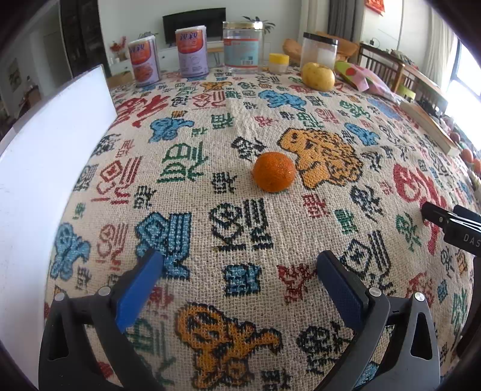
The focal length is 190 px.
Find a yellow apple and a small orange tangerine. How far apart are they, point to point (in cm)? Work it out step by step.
Yellow apple: at (318, 76), depth ≈ 26.5 cm
Small orange tangerine: at (274, 171), depth ≈ 12.9 cm
Gap in the image plane ≈ 23.9 cm
Depth gap = 26.5 - 12.9 = 13.6 cm
Straight-line distance = √(gap in the image plane² + depth gap²) = √(23.9² + 13.6²) = 27.5 cm
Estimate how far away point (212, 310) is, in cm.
9.3
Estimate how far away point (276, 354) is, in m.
0.075
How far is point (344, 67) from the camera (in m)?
0.325
